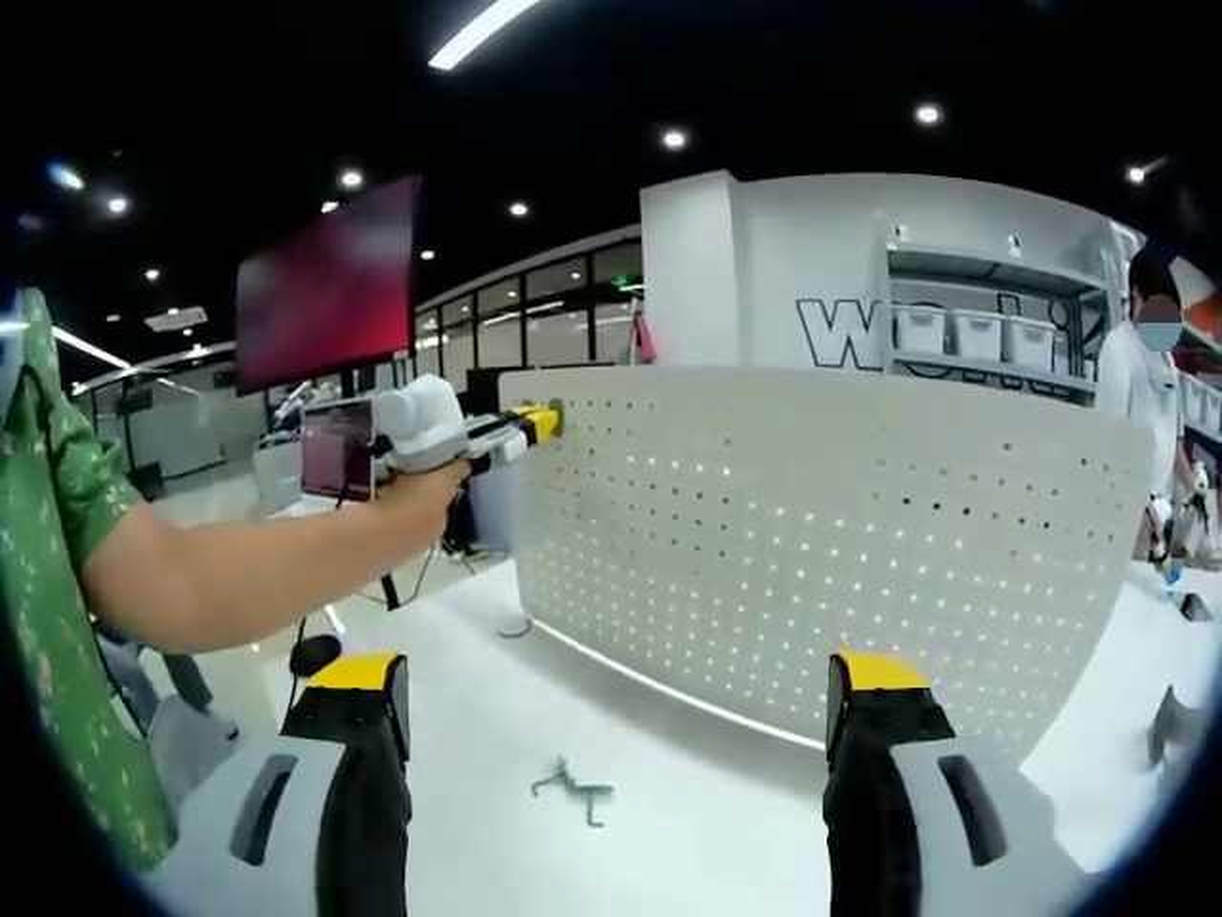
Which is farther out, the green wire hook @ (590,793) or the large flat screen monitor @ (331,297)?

The large flat screen monitor

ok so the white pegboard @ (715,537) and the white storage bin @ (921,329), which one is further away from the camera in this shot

The white storage bin

